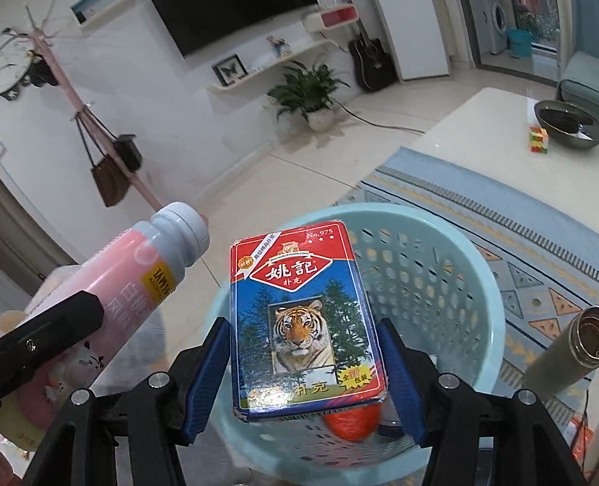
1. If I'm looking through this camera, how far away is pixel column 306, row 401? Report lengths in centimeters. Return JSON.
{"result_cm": 9.0}
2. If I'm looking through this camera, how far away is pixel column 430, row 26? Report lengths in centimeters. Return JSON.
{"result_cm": 163.5}
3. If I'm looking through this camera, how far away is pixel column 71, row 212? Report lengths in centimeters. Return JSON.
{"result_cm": 135.9}
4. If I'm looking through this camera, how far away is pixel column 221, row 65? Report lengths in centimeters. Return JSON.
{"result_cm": 151.7}
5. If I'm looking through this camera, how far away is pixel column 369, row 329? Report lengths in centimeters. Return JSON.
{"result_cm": 10.6}
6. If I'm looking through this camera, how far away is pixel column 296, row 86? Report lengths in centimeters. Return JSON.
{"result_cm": 165.5}
